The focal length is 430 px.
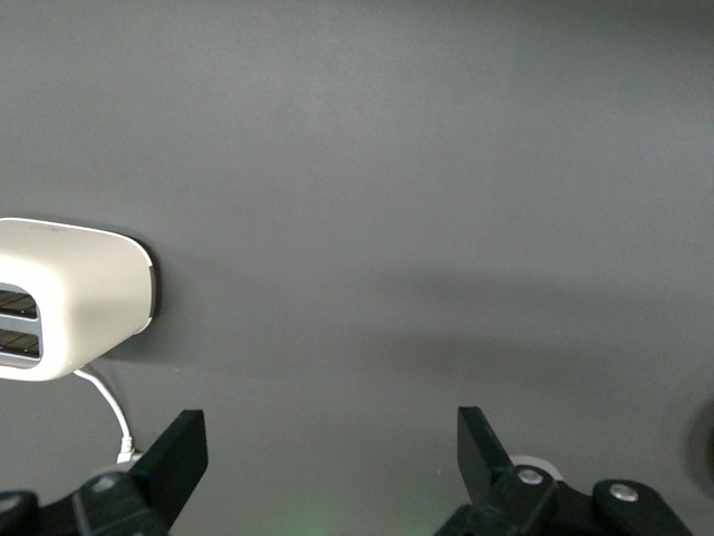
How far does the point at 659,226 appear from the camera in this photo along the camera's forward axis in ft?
1.628

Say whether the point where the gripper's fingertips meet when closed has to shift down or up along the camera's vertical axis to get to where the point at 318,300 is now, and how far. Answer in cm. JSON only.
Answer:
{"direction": "up", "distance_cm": 2.6}

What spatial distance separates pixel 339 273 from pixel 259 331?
0.445 ft

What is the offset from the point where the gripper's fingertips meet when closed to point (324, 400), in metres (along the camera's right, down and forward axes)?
(-0.040, 0.112, 0.428)

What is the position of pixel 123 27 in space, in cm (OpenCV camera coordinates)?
(-27.2, -28.1, 49.1)

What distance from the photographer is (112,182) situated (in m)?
0.538

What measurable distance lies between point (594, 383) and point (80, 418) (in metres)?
0.722

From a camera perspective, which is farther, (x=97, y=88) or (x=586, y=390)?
(x=586, y=390)

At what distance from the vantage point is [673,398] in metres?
0.547

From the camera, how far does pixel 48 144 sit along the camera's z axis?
0.533 meters

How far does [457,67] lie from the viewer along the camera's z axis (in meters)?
0.472

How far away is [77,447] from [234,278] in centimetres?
38.0

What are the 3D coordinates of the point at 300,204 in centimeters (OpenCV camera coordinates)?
(-7.3, -8.2, 52.6)

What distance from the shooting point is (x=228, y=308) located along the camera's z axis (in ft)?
1.867

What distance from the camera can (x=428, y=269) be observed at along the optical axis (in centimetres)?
53.3

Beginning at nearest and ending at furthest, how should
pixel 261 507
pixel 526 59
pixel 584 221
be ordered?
pixel 526 59
pixel 584 221
pixel 261 507

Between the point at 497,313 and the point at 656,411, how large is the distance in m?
0.248

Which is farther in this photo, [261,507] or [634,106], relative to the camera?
[261,507]

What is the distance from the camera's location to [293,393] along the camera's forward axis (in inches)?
23.36

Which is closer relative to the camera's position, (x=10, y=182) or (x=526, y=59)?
(x=526, y=59)

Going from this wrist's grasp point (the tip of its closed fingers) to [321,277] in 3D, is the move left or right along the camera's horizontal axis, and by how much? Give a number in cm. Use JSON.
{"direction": "left", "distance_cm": 3.8}

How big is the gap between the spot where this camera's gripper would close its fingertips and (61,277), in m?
0.379

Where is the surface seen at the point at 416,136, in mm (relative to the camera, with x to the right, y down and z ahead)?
(64, -156, 495)

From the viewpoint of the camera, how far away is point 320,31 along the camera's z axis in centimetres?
47.5

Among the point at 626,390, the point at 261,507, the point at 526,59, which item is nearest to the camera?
the point at 526,59

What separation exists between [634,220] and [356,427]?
436 mm

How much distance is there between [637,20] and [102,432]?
0.859 meters
